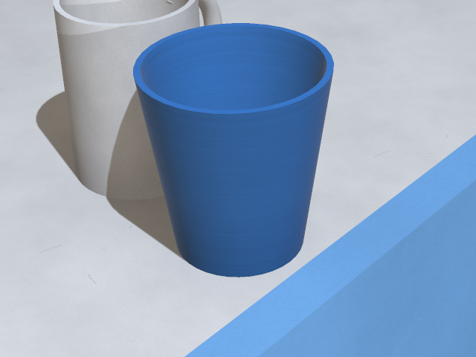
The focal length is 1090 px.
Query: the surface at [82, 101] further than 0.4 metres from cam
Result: Yes
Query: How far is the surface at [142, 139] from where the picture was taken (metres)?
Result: Around 0.528 metres
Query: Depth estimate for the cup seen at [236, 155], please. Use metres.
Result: Around 0.444 metres
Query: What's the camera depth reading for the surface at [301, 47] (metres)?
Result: Around 0.489 metres
